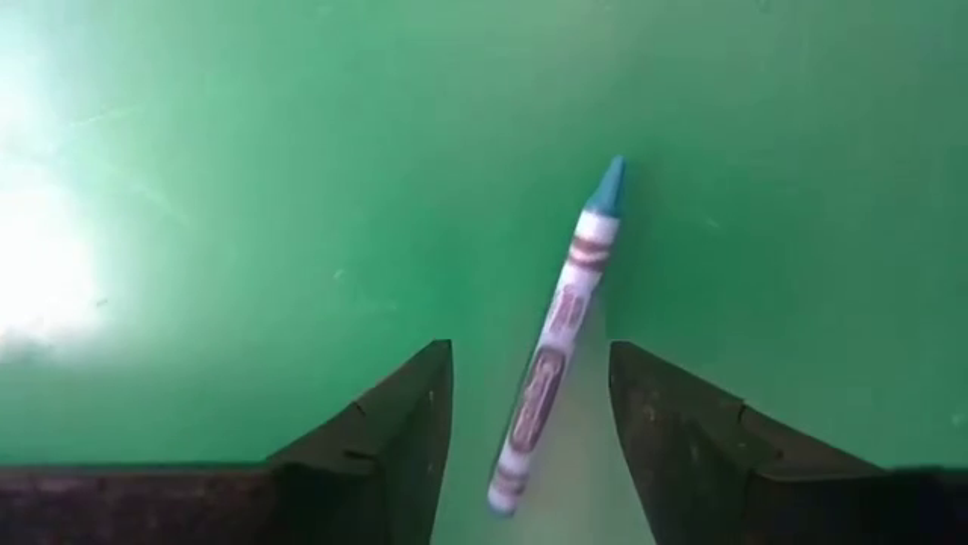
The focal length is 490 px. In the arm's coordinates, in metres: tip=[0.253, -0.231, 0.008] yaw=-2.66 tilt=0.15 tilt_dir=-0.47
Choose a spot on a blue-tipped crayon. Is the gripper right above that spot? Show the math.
Blue-tipped crayon: pixel (552, 341)
Spot straight below the gripper: (533, 357)
Offset right in the picture ≈ 0.004 m
Offset up in the picture ≈ 0.004 m
Picture right, in the arm's axes = (cos(yaw), sin(yaw)) = (cos(-2.66), sin(-2.66)) = (-0.886, -0.463)
Picture up, in the arm's axes = (-sin(yaw), cos(yaw)) = (0.463, -0.886)
Move = offset right × picture right + offset up × picture up = 0.004 × (-0.886, -0.463) + 0.004 × (0.463, -0.886) = (-0.002, -0.005) m
Target = tip + move = (0.253, -0.231) + (-0.002, -0.005) = (0.251, -0.236) m
Length of the move = √((-0.002)² + (-0.005)²) = 0.005 m
Lined up (within 0.02 m)? 0.005 < 0.02, so yes
